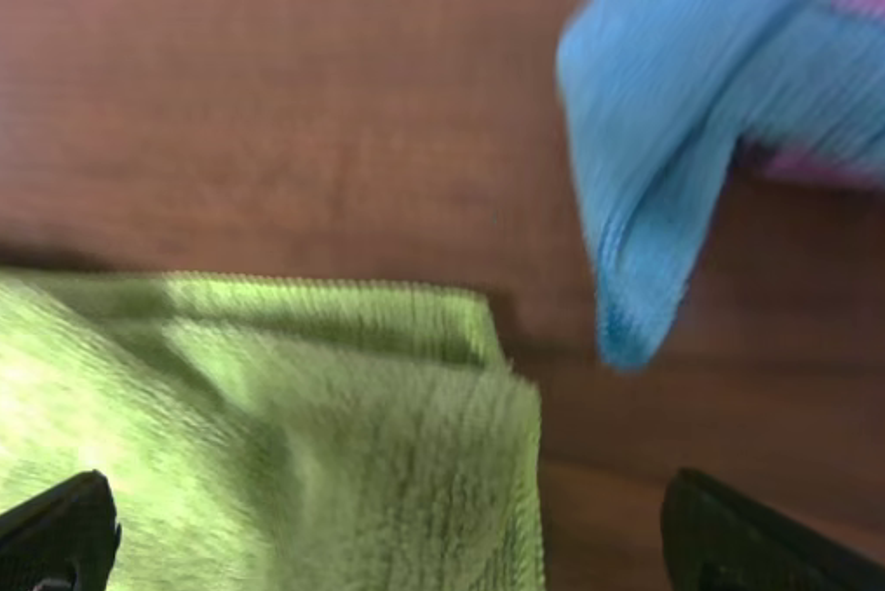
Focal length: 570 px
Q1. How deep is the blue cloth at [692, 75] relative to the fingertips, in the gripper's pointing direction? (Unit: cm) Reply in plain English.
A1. Along the gripper's pointing direction, the blue cloth at [692, 75] lies ahead of the fingertips by 6.8 centimetres.

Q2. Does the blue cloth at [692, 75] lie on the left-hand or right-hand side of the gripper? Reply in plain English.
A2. To bring the tool in line with the blue cloth at [692, 75], nudge it right.

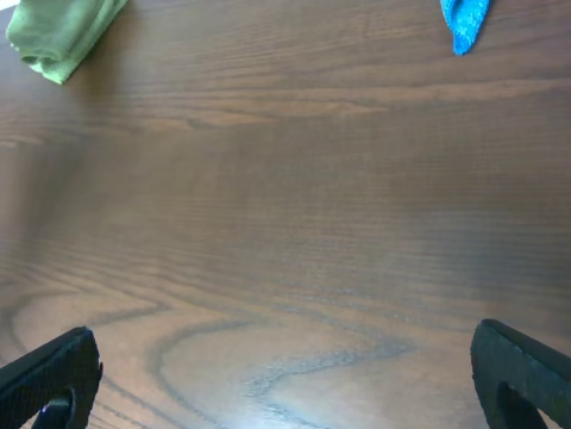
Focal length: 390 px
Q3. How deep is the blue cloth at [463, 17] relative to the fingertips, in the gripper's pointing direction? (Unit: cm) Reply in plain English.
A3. Along the gripper's pointing direction, the blue cloth at [463, 17] lies ahead of the fingertips by 26.1 centimetres.

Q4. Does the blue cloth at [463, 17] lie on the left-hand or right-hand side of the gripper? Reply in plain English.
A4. To bring the tool in line with the blue cloth at [463, 17], nudge it right.

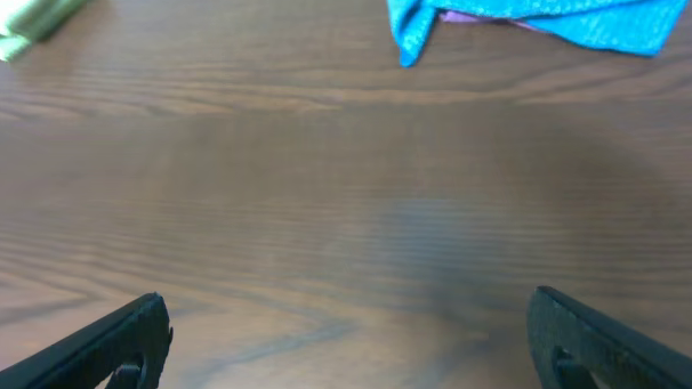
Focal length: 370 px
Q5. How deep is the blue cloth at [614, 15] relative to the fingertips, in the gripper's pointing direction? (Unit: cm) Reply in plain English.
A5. Along the gripper's pointing direction, the blue cloth at [614, 15] lies ahead of the fingertips by 25.7 centimetres.

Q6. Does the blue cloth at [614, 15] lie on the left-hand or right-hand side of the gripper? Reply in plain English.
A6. To bring the tool in line with the blue cloth at [614, 15], nudge it right.

